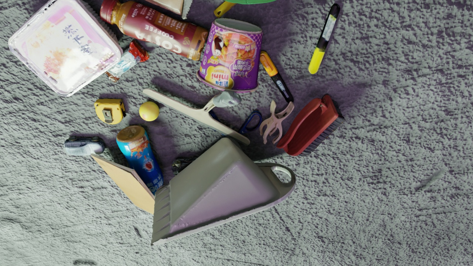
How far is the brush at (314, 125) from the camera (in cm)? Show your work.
Edge pixels: (336, 102), (286, 152)
Actual size across the view ≈ 14.1 cm
Size in pixels = √((336 - 286)² + (152 - 102)²) = 71 px
Focal length ≈ 340 px
Distance = focal length × actual size / size in pixels = 340 × 14.1 / 71 = 67.5 cm
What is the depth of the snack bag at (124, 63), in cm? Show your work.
Edge pixels: (108, 77), (143, 47)
Actual size across the view ≈ 8.6 cm
Size in pixels = √((143 - 108)² + (77 - 47)²) = 46 px
Distance = focal length × actual size / size in pixels = 340 × 8.6 / 46 = 63.6 cm
